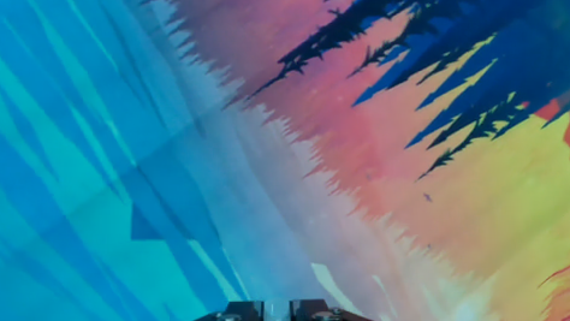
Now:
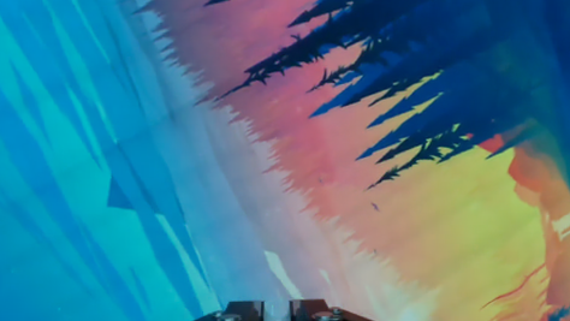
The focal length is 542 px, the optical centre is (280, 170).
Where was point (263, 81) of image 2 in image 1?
[300, 69]
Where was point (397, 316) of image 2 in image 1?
[453, 312]
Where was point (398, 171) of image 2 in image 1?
[451, 154]
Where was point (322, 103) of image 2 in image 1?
[367, 88]
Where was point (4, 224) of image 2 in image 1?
[11, 278]
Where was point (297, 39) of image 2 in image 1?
[336, 14]
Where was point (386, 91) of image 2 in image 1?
[436, 65]
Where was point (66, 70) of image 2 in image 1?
[65, 83]
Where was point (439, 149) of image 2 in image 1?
[494, 124]
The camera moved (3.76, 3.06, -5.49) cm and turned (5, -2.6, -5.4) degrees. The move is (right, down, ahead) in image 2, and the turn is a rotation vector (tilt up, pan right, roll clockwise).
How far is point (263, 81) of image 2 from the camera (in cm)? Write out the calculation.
Same point in image 1: (300, 69)
Lens distortion: small
Without the rotation = (300, 69) rotated by (-5, 2.6, 5.4) degrees = (331, 120)
Parallax in x = 331 - 263 = 68 px
Pixels from centre = 331 - 280 = 51 px
Depth = (focal length · move right - pixels from centre · move ahead) / parallax = (542 · 3.76 - 51 · (-5.49)) / 68 = (2037.92 - (-279.99)) / 68 = 2317.91 / 68 = 34.1 cm
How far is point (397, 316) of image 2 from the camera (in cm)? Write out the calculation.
Same point in image 1: (453, 312)
Lens distortion: small
Without the rotation = (453, 312) rotated by (-5, 2.6, 5.4) degrees = (469, 384)
Parallax in x = 469 - 397 = 72 px
Pixels from centre = 469 - 280 = 189 px
Depth = (focal length · move right - pixels from centre · move ahead) / parallax = (542 · 3.76 - 189 · (-5.49)) / 72 = (2037.92 - (-1037.61)) / 72 = 3075.53 / 72 = 42.7 cm
